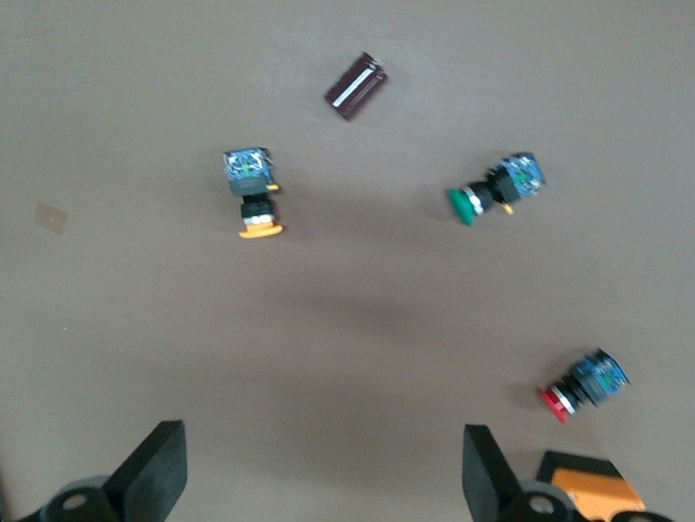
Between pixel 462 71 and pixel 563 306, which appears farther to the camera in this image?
pixel 563 306

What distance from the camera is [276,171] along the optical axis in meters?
0.442

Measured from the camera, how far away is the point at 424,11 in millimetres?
400

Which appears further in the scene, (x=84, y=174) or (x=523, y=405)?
(x=523, y=405)

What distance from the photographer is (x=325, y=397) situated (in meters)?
0.500

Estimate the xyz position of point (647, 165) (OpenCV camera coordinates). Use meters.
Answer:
(0.276, -0.087, 0.423)

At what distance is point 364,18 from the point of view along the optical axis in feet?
1.326

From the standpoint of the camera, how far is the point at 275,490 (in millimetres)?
533

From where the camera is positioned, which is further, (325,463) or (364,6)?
(325,463)

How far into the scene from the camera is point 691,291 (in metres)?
0.451

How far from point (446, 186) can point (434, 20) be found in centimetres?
14.3

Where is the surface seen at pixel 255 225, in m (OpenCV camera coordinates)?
(-0.082, -0.032, 0.426)

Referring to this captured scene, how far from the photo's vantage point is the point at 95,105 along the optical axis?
1.424 ft

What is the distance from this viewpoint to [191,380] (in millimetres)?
502

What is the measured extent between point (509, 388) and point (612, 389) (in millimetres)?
96

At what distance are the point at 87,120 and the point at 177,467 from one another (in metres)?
0.397

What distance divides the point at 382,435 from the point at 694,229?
0.371 meters

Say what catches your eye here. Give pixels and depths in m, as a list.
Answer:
- red button [584,385]: 0.456 m
- dark cylinder [357,86]: 0.396 m
- yellow button [254,192]: 0.418 m
- green button [494,190]: 0.415 m
